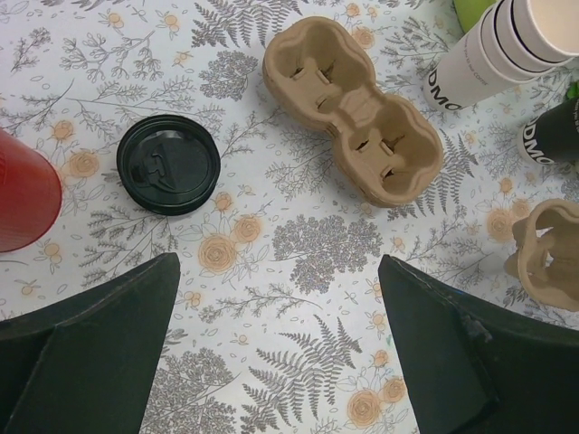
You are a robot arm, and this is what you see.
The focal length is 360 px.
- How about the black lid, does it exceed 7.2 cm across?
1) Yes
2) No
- 1
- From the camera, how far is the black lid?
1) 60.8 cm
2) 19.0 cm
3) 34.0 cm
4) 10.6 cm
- 3
